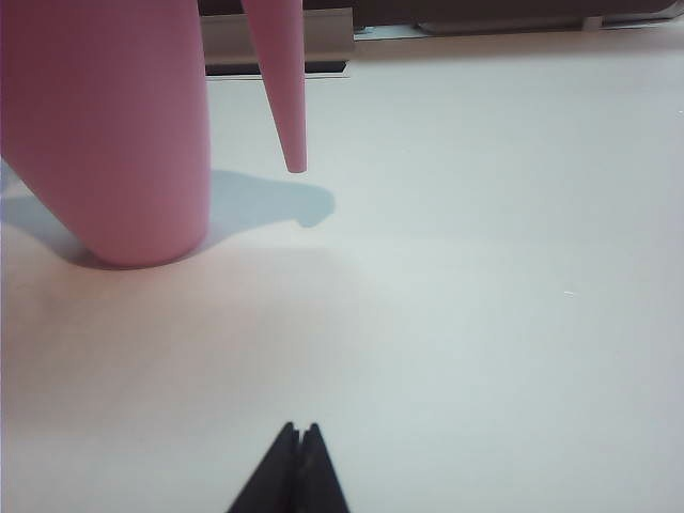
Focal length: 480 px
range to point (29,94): 9.2 inches
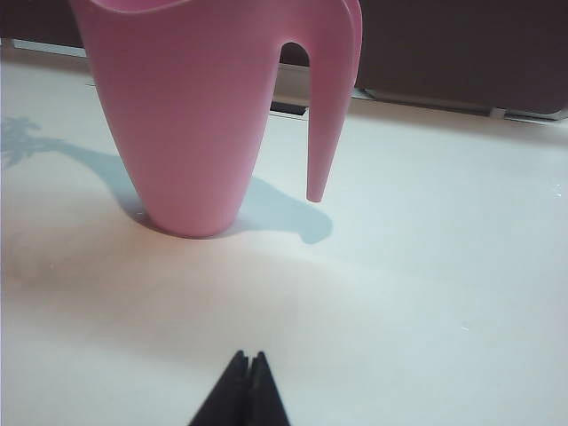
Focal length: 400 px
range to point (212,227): 14.1 inches
